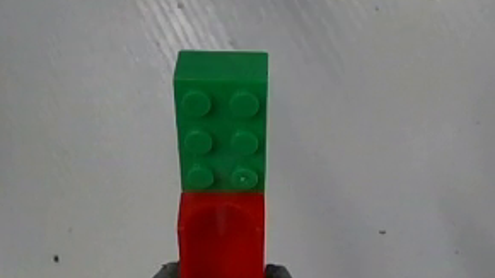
Cropping away the upper part of the picture bit by bit, which of the green lego @ <219, 84> or the red arched lego @ <222, 225> is the last to remain? Answer: the red arched lego
Would the green lego @ <219, 84> have a smaller row number than the red arched lego @ <222, 225> in an image array where row 0 is the top? Answer: yes
